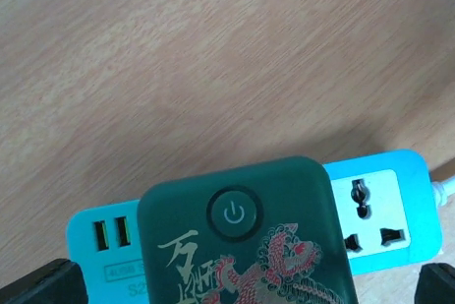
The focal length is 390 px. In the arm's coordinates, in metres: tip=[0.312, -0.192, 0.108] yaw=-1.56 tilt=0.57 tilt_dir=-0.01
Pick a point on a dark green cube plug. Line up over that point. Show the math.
Dark green cube plug: pixel (252, 272)
Going straight down, the gripper lands at: (250, 275)
Error right in the picture ≈ 0.000 m
Error up in the picture ≈ 0.001 m
Picture right, in the arm's axes = (cos(yaw), sin(yaw)) = (cos(-1.56), sin(-1.56)) = (0.011, -1.000)
Picture up, in the arm's axes = (-sin(yaw), cos(yaw)) = (1.000, 0.011)
Move = error right × picture right + error up × picture up = 0.000 × (0.011, -1.000) + 0.001 × (1.000, 0.011) = (0.001, 0.000) m
Target = tip + move = (0.312, -0.192) + (0.001, 0.000) = (0.313, -0.192) m
Length of the move = √(0.001² + 0.000²) = 0.001 m
Lined up already (within 0.02 m)? 0.001 < 0.02, so yes
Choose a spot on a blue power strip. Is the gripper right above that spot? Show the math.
Blue power strip: pixel (384, 209)
Going straight down, the gripper lands at: (250, 275)
Error right in the picture ≈ 0.058 m
Error up in the picture ≈ 0.015 m
Picture right, in the arm's axes = (cos(yaw), sin(yaw)) = (cos(-1.56), sin(-1.56)) = (0.011, -1.000)
Picture up, in the arm's axes = (-sin(yaw), cos(yaw)) = (1.000, 0.011)
Move = error right × picture right + error up × picture up = 0.058 × (0.011, -1.000) + 0.015 × (1.000, 0.011) = (0.016, -0.058) m
Target = tip + move = (0.312, -0.192) + (0.016, -0.058) = (0.328, -0.250) m
Length of the move = √(0.016² + (-0.058)²) = 0.060 m
Lined up (within 0.02 m)? 0.060 ≥ 0.02, so no
